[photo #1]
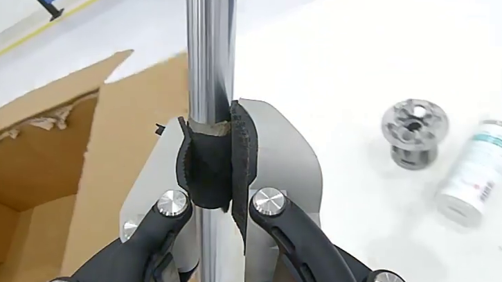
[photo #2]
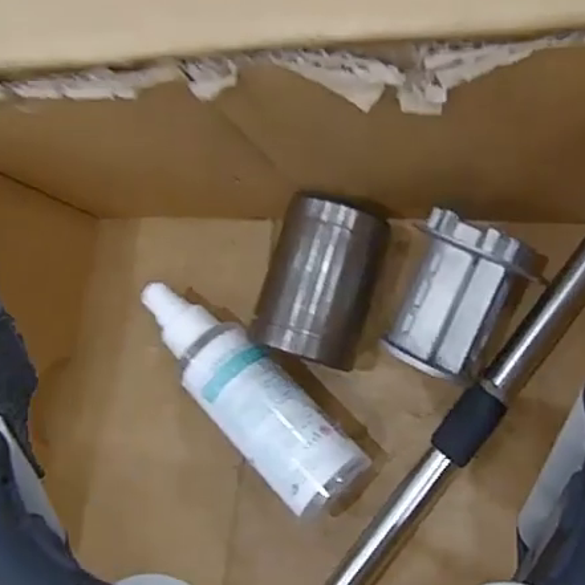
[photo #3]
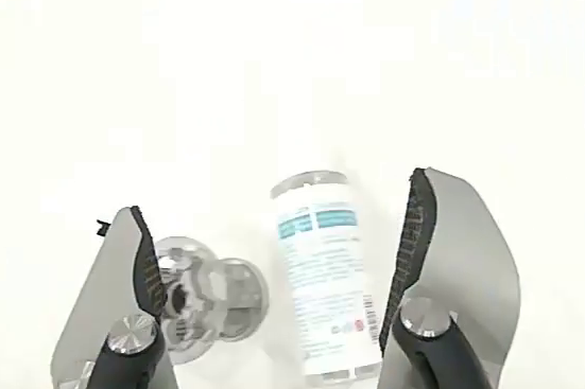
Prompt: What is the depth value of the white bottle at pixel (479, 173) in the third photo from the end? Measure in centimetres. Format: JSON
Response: {"answer_cm": 27.1}

